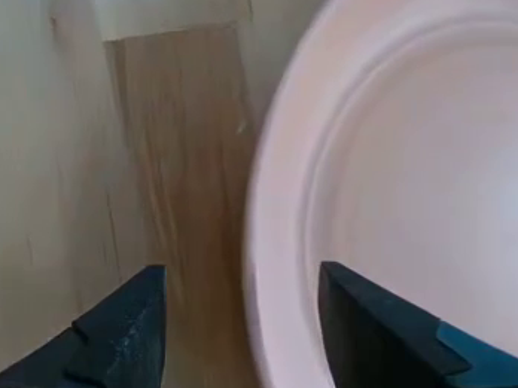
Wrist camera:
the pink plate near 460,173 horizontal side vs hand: right
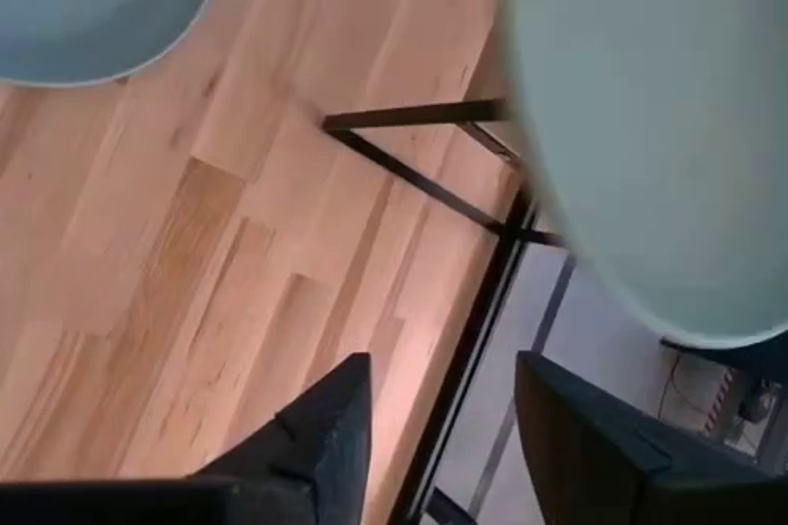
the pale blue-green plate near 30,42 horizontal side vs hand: left
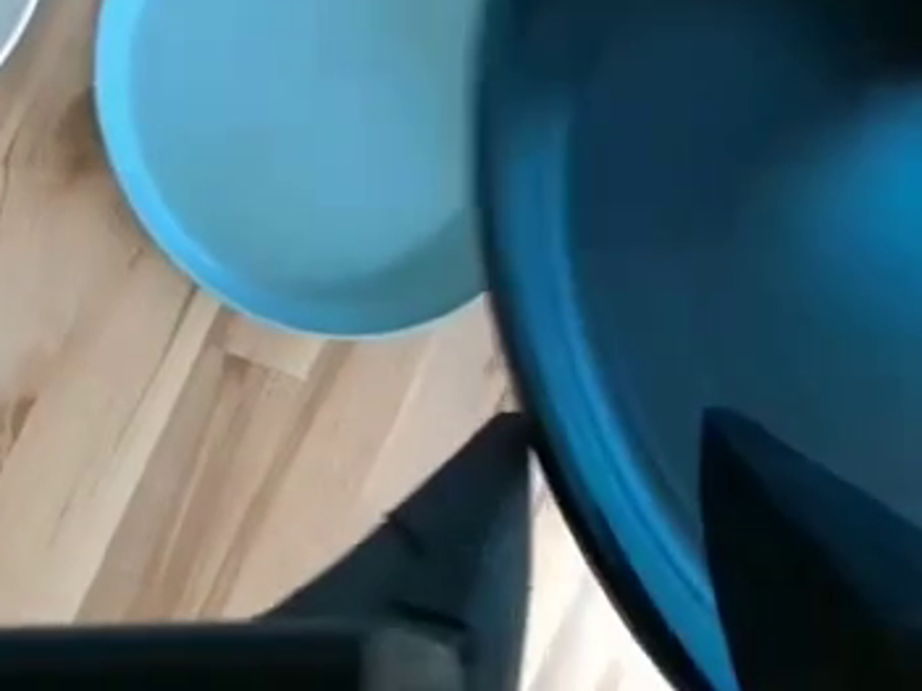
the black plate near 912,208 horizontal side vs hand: right
